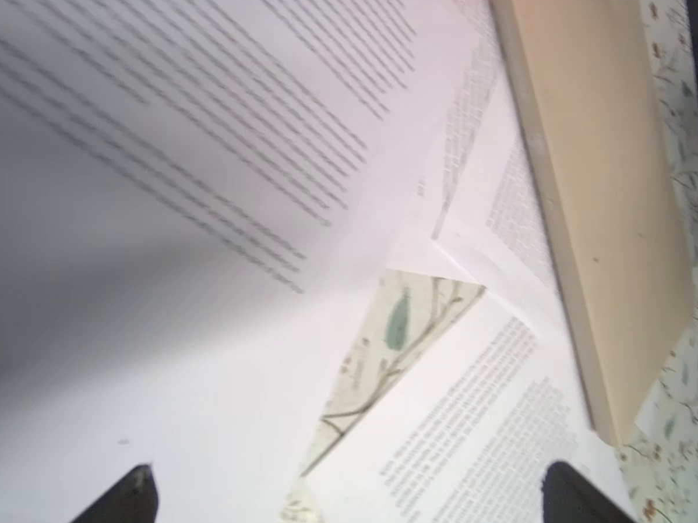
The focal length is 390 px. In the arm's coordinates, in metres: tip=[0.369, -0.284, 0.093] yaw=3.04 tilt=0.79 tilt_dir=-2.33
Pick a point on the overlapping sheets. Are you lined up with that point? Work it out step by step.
Overlapping sheets: at (151, 155)
Where the gripper would land, going straight down: (247, 420)
Offset right in the image ≈ -0.041 m
Offset up in the image ≈ 0.093 m
Image right, in the arm's axes = (cos(yaw), sin(yaw)) = (cos(3.04), sin(3.04)) = (-0.995, 0.101)
Image up, in the arm's axes = (-sin(yaw), cos(yaw)) = (-0.101, -0.995)
Move = offset right × image right + offset up × image up = -0.041 × (-0.995, 0.101) + 0.093 × (-0.101, -0.995) = (0.031, -0.097) m
Target = tip + move = (0.369, -0.284) + (0.031, -0.097) = (0.400, -0.381) m
Length of the move = √(0.031² + (-0.097)²) = 0.102 m
Lined up (within 0.02 m)? 0.102 ≥ 0.02, so no
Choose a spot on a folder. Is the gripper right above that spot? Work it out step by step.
Folder: at (595, 184)
Where the gripper would land, going straight down: (247, 420)
Offset right in the image ≈ 0.258 m
Offset up in the image ≈ 0.130 m
Image right, in the arm's axes = (cos(yaw), sin(yaw)) = (cos(3.04), sin(3.04)) = (-0.995, 0.101)
Image up, in the arm's axes = (-sin(yaw), cos(yaw)) = (-0.101, -0.995)
Move = offset right × image right + offset up × image up = 0.258 × (-0.995, 0.101) + 0.130 × (-0.101, -0.995) = (-0.270, -0.103) m
Target = tip + move = (0.369, -0.284) + (-0.270, -0.103) = (0.099, -0.387) m
Length of the move = √((-0.270)² + (-0.103)²) = 0.289 m
Lined up (within 0.02 m)? 0.289 ≥ 0.02, so no
